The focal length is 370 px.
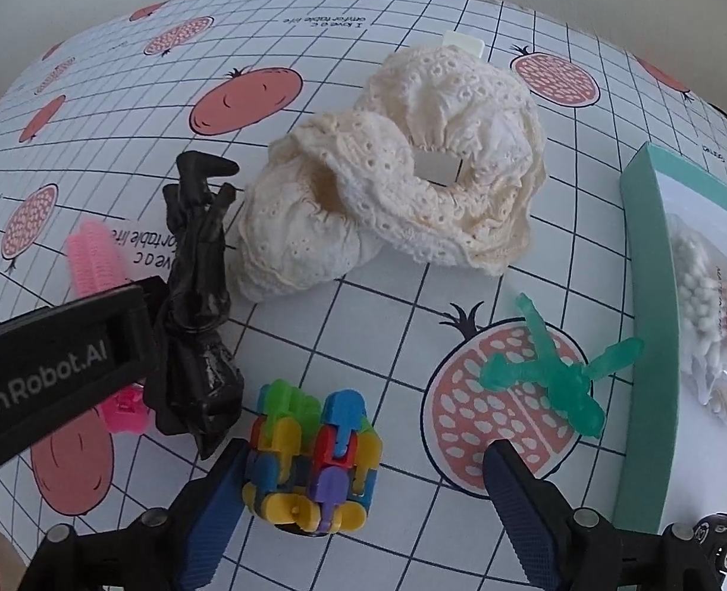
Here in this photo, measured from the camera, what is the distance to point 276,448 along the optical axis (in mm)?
87

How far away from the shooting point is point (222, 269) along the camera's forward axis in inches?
4.64

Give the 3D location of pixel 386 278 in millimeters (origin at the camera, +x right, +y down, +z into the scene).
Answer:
(9, -6, 140)

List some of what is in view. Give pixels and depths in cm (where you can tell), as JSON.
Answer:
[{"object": "cream lace scrunchies", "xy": [395, 175]}, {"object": "green clip", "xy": [556, 369], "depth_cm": 11.4}, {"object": "teal box", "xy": [655, 282], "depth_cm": 11.2}, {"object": "block toy", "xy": [313, 460], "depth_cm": 8.7}, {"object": "pink clip", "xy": [92, 258], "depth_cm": 13.2}, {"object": "toy car", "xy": [720, 541]}]

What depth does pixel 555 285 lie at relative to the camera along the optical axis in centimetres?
13.5

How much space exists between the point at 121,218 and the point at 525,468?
214mm

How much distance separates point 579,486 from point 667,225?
0.11 m

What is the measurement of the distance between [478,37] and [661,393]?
248 mm

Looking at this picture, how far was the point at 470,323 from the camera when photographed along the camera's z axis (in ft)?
0.43

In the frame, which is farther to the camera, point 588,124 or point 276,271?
point 588,124

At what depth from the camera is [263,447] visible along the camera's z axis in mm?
88

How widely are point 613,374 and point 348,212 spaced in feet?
0.39

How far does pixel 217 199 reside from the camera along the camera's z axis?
0.404 feet

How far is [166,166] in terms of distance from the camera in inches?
6.93

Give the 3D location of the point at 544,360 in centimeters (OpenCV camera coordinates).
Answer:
(6.4, 2.2, 11.7)

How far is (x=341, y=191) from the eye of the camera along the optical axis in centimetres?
10.7

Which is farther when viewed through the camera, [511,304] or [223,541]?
[511,304]

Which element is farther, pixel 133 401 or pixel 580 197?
pixel 580 197
